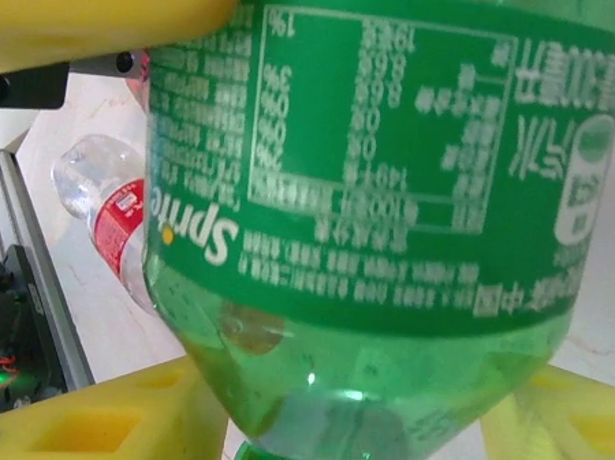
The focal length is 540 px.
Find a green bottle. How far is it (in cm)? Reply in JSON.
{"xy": [379, 154], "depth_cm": 5.3}
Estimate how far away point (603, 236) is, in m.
0.187
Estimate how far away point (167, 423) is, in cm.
6.8
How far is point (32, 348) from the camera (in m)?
0.422
